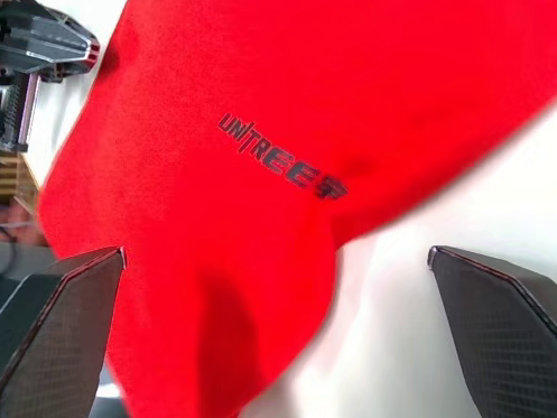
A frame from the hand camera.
Please identify which of the point at 80,150 and the point at 529,130 is nearest the camera. point at 529,130
What depth does the camera see the point at 512,140 at? In mm, please. Digits only. 94
How far away from the viewer does the point at 234,66 sit? In mm, please. Digits only. 152
what depth is the point at 57,54 at
In mm, please. Digits only. 207
What's the camera depth reading for the point at 42,204? In mm, please. Digits only. 236
Is the point at 251,73 less than 100 millimeters from the camera? no
Straight-line distance, the point at 234,66 to the point at 529,130? In mm, please. Digits only. 96
Measure the point at 42,204 to the point at 512,140, straight line. In mm, please. Digits only. 229
